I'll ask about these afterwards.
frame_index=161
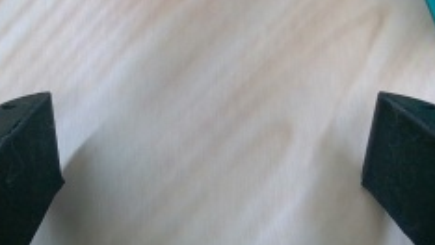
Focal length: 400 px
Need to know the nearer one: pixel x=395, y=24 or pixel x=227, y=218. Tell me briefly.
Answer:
Pixel x=227, y=218, it seems.
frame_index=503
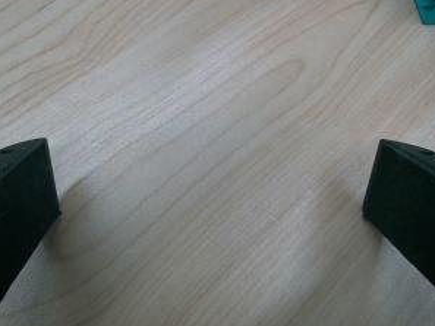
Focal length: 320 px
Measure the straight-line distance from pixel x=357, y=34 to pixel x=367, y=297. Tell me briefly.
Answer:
My estimate is 9.4 cm.
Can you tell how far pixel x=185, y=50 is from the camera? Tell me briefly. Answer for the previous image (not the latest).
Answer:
11.5 cm from the camera.
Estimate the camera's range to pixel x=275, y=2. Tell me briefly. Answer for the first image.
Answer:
That's 12.3 cm.
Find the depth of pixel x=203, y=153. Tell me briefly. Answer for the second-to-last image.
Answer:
Its depth is about 10.4 cm.
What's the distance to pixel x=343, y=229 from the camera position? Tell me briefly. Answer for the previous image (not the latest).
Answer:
9.9 cm, roughly.
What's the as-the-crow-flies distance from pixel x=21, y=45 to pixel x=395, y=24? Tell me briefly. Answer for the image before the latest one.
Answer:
Approximately 10.9 cm.
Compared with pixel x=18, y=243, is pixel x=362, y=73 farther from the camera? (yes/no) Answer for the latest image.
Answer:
Yes
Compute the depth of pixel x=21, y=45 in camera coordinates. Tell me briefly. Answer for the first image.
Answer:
The camera is 11.2 cm from pixel x=21, y=45.
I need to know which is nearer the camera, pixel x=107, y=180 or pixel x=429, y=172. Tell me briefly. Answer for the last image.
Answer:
It looks like pixel x=429, y=172 is nearer.
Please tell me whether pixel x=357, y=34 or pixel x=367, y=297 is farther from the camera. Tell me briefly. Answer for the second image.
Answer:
Pixel x=357, y=34 is the more distant one.
